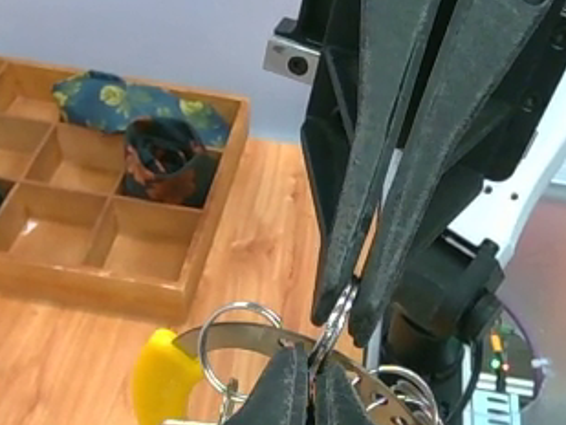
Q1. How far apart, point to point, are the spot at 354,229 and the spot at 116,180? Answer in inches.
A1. I get 24.0 in.

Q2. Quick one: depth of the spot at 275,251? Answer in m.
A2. 0.679 m or so.

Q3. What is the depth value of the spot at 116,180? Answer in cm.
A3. Maybe 72.2 cm.

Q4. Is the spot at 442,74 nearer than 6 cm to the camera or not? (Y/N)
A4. N

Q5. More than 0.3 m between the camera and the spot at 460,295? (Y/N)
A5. Y

